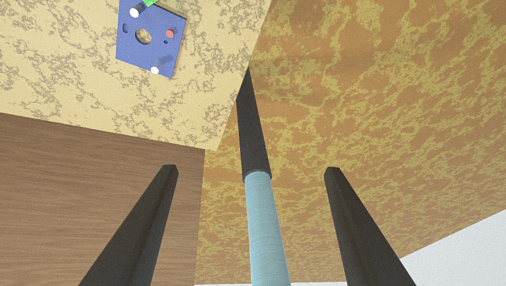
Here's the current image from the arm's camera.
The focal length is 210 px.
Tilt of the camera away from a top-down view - 44°
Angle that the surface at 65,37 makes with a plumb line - 90°
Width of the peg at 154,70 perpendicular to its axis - 0.5 inches
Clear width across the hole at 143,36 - 1.0 inches
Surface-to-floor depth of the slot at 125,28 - 0.2 inches
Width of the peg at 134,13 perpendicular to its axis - 0.4 inches
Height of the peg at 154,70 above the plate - 1.3 inches
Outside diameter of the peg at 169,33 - 0.4 inches
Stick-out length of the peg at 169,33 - 0.4 inches
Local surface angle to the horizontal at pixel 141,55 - 0°
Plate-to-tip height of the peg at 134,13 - 1.5 inches
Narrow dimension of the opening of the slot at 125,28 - 0.3 inches
